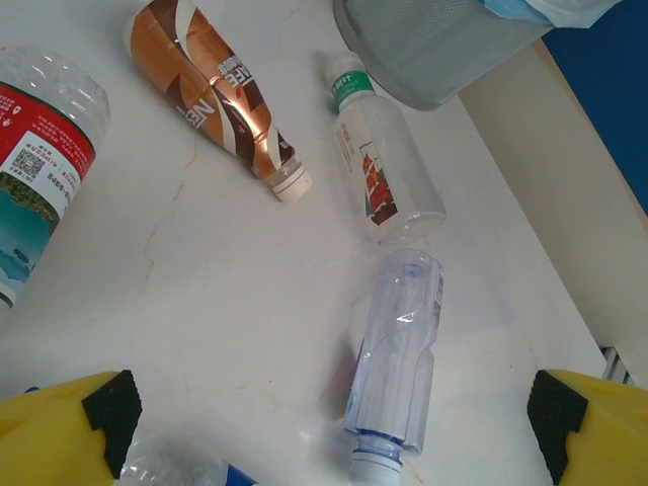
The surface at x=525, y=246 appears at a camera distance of 0.57 m.
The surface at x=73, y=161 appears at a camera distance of 0.20 m.
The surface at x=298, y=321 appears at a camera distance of 0.30 m.
